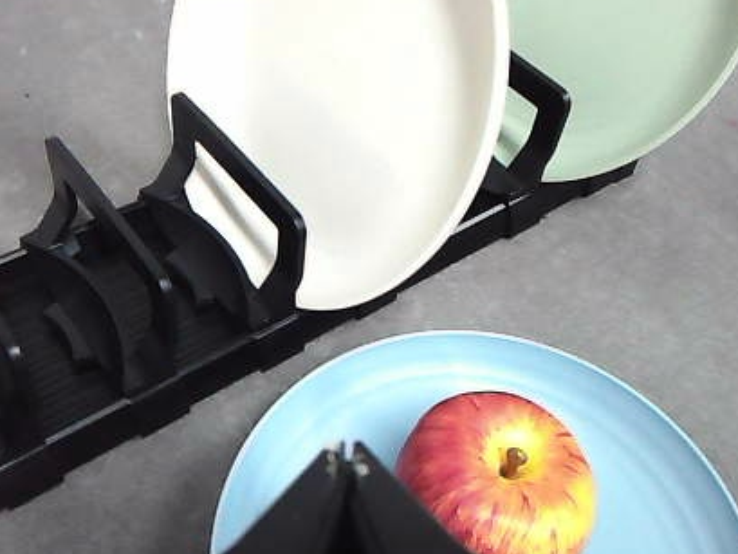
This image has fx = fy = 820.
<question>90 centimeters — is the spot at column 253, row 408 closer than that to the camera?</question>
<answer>Yes</answer>
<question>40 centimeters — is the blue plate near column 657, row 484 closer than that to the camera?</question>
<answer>Yes</answer>
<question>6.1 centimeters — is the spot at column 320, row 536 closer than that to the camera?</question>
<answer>No</answer>
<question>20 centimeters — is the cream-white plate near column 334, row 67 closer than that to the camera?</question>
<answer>No</answer>
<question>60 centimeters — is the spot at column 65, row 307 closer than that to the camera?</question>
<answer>Yes</answer>
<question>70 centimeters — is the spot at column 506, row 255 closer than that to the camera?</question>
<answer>Yes</answer>
